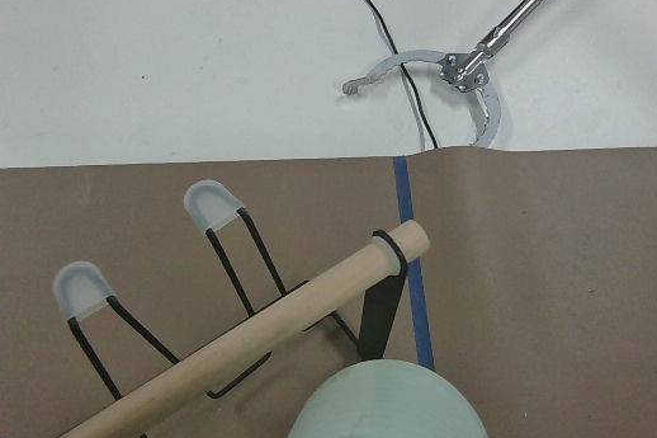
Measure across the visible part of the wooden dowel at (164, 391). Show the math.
Real size ≈ 1.3 cm
Opposite edges: (155, 377), (176, 410)
Apparent size = sqrt((176 - 155)^2 + (410 - 377)^2) = 39 px
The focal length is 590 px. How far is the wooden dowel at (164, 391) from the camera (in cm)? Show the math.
Depth = focal length * real size / apparent size = 590 * 1.3 / 39 = 19.7 cm
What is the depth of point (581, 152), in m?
0.463
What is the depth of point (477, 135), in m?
0.602
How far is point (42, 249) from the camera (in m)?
0.414
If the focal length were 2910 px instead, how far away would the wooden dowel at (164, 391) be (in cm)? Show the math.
Depth = focal length * real size / apparent size = 2910 * 1.3 / 39 = 97.0 cm
